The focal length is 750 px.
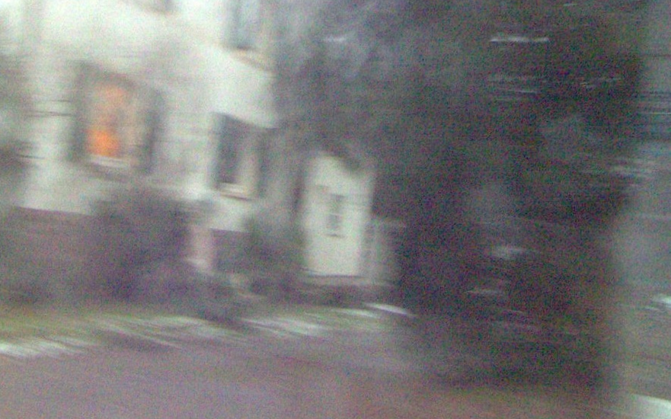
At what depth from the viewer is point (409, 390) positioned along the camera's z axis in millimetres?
7765

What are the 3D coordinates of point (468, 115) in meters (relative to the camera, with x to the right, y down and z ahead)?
(1.02, -0.72, 6.42)

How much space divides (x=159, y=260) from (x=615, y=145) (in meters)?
7.59

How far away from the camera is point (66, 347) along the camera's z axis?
718 centimetres

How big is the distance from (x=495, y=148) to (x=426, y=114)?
2.65 ft

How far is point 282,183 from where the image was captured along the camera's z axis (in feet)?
61.2

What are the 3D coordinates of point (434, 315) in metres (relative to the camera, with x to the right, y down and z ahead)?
(0.97, 1.05, 8.05)

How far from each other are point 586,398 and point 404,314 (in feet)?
5.71

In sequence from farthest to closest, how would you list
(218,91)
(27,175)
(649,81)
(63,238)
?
1. (218,91)
2. (63,238)
3. (27,175)
4. (649,81)

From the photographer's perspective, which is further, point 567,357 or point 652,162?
point 567,357

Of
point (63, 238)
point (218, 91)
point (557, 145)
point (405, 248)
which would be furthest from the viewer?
point (218, 91)

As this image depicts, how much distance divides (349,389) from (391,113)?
3246mm

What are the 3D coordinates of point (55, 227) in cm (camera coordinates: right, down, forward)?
(-439, 27, 1126)

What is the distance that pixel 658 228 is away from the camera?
25.6 feet

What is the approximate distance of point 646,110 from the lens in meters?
5.95

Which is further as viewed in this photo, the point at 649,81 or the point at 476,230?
the point at 476,230

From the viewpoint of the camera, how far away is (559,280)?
7.86m

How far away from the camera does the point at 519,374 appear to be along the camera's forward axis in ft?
25.2

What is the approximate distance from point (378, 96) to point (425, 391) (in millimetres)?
3234

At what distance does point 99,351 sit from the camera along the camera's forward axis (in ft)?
24.2

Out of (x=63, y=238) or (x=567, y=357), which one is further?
(x=63, y=238)

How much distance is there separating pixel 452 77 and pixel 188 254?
32.7 feet

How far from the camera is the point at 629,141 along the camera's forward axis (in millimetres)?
6165
